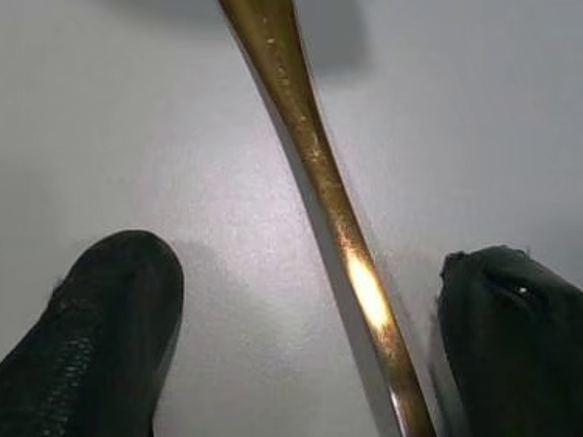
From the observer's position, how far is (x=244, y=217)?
0.373 feet

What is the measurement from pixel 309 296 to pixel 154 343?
0.028 meters

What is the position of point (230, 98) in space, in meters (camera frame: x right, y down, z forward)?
(-0.012, -0.024, 0.125)

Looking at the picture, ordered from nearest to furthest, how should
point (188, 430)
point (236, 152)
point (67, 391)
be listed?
point (67, 391) < point (188, 430) < point (236, 152)

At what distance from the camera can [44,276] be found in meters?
0.103

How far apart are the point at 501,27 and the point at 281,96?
2.08 inches

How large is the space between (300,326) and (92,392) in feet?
0.150

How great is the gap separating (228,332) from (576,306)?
0.052m

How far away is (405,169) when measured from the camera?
119mm

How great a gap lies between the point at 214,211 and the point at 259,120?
22 millimetres

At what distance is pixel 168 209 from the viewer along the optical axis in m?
0.112

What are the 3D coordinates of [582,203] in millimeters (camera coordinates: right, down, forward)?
(53, -3, 119)

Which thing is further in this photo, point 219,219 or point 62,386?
point 219,219

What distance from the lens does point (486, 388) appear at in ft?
0.297

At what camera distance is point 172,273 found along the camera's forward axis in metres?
0.103

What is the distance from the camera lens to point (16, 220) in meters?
0.109

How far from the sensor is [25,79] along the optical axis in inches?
4.90

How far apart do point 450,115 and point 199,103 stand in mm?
49

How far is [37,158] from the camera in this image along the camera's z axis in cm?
11.6

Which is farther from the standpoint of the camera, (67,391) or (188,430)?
(188,430)

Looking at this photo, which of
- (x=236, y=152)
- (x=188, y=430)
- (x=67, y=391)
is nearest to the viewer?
(x=67, y=391)

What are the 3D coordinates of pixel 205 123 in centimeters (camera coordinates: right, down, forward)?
(-1.7, -1.8, 12.2)

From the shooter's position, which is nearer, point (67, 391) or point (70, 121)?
point (67, 391)
